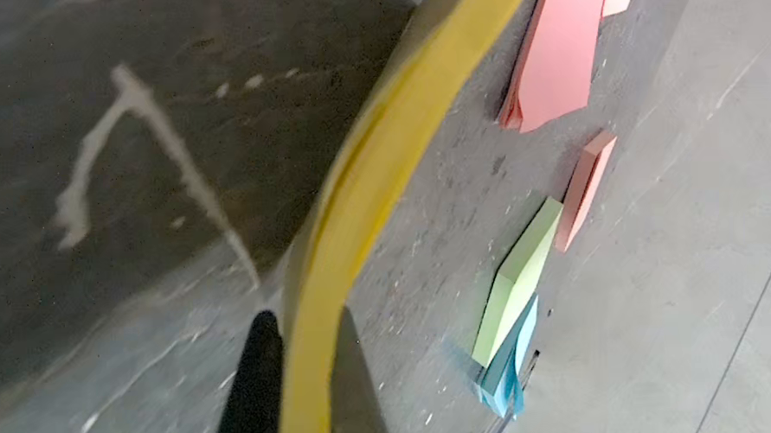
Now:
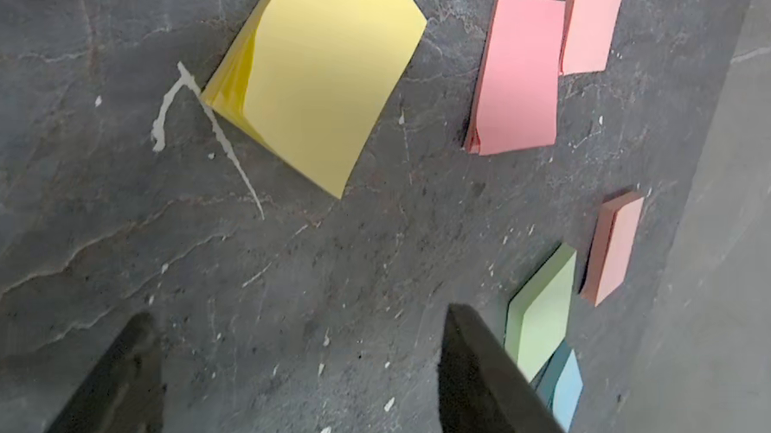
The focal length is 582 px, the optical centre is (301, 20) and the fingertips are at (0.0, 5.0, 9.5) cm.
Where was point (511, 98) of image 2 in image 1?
[556, 57]
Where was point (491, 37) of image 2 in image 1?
out of view
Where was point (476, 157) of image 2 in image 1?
[512, 132]
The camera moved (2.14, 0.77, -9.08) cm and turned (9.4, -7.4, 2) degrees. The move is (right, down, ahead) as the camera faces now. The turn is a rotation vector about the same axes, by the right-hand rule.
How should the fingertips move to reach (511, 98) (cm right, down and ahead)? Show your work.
Same point in image 1: (556, 57)
Lens distortion: small
Without the rotation = (556, 57) rotated by (-9.4, 7.4, -2) degrees = (662, 150)
Disparity in x = 662 - 511 = 151 px
Pixels from centre = 662 - 301 = 361 px
Depth = (focal length · move right - pixels from centre · move ahead) / disparity = (582 · 2.14 - 361 · (-9.08)) / 151 = (1245.48 - (-3277.88)) / 151 = 4523.36 / 151 = 30.0 cm
Right of the camera ≈ 10.9 cm
Down from the camera ≈ 3.7 cm
Offset = (right, down, depth) - fingertips = (10.9, 3.7, 30.0) - (0.0, 5.0, 9.5) = (10.9, -1.3, 20.5) cm
Would the fingertips close on that exact spot? no
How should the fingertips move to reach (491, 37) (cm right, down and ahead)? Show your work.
Same point in image 1: out of view, so can't triangulate
Depth ≈ 28.2 cm
Right of the camera = (x - centre x) · depth / focal length = (491 - 301) · 28.2 / 582 = 9.2 cm
Down from the camera = (y - centre y) · depth / focal length = (37 - 20) · 28.2 / 582 = 0.8 cm
Offset = (right, down, depth) - fingertips = (9.2, 0.8, 28.2) - (0.0, 5.0, 9.5) = (9.2, -4.2, 18.7) cm
Would the fingertips close on that exact spot? no
